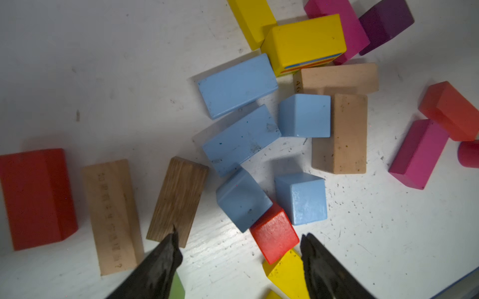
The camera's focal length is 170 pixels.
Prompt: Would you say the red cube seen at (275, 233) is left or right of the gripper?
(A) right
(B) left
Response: (A) right

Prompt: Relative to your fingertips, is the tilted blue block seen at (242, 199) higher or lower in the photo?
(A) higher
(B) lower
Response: (A) higher

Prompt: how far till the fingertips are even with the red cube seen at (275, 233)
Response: 21 mm

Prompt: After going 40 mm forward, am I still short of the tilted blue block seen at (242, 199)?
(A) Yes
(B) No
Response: (B) No

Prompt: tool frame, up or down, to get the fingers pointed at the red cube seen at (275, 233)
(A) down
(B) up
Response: (A) down

